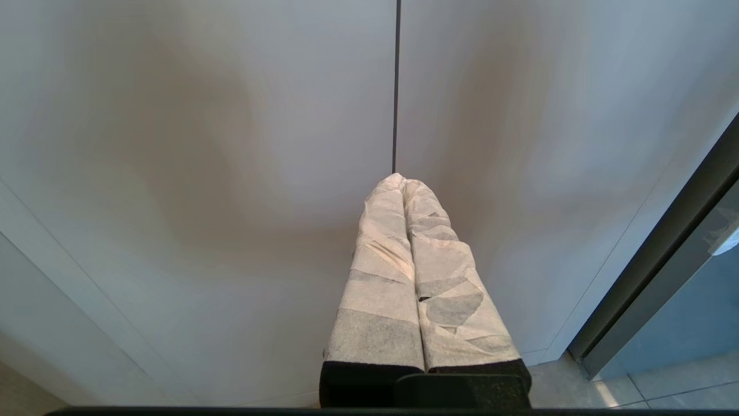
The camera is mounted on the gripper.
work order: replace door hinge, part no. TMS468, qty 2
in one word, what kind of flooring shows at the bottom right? tile
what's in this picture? a gripper with two fingers wrapped in whitish tape points at a pair of plain pale panels with a thin dark gap between them.
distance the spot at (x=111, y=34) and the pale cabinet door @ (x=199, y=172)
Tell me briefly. Roughly 16.8 cm in a straight line.
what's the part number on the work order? part no. TMS468
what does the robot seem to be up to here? it may be about to open a pale cabinet door, though it isn't touching anything clearly yet.
